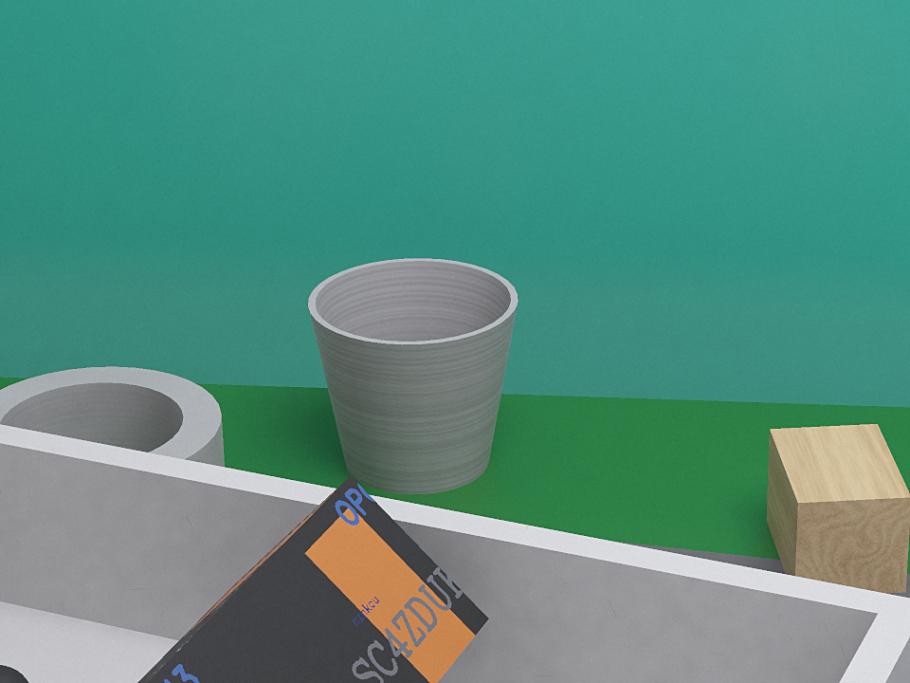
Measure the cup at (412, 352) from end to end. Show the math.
Physical span ~ 10.7 cm
Edge pixels: (412, 258), (412, 493)
Apparent span = 493 - 258 = 235 px
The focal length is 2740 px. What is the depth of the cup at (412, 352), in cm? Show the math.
Depth = focal length * physical span / apparent span = 2740 * 10.7 / 235 = 124.8 cm
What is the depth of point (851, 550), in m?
1.08
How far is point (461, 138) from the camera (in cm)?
131.3
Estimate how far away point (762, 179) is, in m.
1.30
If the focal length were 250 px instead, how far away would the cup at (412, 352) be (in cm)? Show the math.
Depth = focal length * physical span / apparent span = 250 * 10.7 / 235 = 11.4 cm
